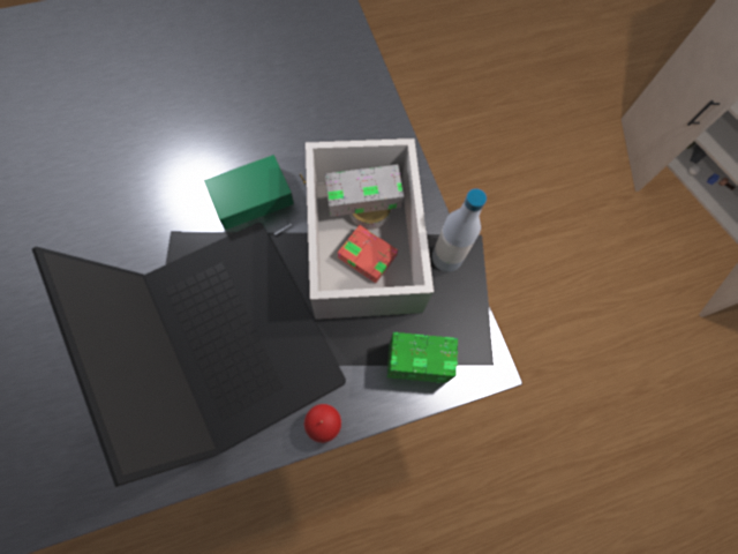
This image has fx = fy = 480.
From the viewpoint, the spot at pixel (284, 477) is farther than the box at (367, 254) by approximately 0.647 metres.
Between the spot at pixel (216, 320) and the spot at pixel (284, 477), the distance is 0.888 metres.
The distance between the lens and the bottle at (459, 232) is 0.782 metres.
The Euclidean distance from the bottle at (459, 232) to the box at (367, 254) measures 0.192 metres.
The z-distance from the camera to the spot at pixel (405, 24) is 2.251 metres.
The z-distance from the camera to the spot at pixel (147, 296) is 0.853 metres.
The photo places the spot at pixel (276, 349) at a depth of 0.846 metres.
